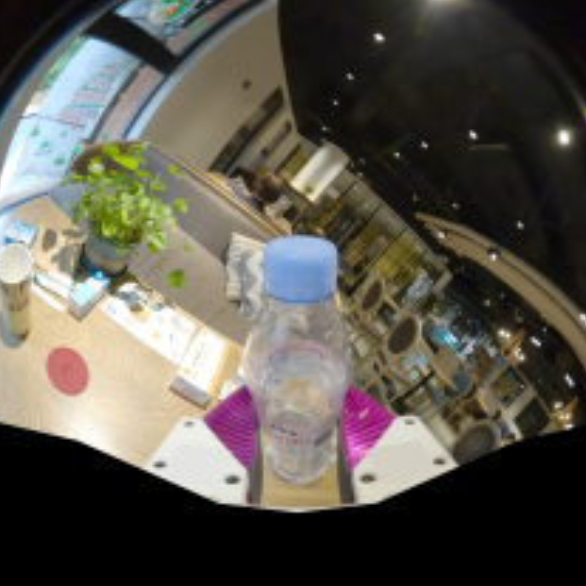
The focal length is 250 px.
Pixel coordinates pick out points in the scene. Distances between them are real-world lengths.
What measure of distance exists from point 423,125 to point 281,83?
6.814 feet

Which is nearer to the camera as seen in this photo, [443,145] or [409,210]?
[443,145]

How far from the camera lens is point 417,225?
5.61m

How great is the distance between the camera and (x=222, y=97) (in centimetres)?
180.6

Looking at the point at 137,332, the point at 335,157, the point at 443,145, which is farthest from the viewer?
the point at 335,157

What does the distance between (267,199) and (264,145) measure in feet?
11.98

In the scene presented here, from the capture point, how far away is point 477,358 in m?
4.45

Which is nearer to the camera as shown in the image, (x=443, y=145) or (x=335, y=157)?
(x=443, y=145)

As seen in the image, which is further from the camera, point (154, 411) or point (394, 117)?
point (394, 117)

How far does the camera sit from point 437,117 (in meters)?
1.90

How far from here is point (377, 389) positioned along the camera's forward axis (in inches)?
110.61

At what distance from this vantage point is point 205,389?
1.325 ft

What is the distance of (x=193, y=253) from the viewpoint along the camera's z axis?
127.7cm

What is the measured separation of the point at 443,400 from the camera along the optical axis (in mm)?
2750

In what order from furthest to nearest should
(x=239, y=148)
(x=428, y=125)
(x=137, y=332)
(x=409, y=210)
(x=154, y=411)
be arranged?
1. (x=409, y=210)
2. (x=239, y=148)
3. (x=428, y=125)
4. (x=137, y=332)
5. (x=154, y=411)

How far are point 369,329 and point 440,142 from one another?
8.771 ft

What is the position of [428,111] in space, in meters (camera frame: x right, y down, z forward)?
(1.563, -2.093, 1.918)

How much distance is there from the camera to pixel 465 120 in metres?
1.54

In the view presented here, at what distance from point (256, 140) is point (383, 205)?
3.50 m

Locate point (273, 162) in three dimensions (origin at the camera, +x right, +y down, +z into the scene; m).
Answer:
(-0.496, -3.141, 5.387)

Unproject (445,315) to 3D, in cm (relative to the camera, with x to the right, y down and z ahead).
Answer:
(380.1, 58.6, 530.5)

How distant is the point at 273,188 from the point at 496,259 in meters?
3.76

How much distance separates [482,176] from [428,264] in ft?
12.77
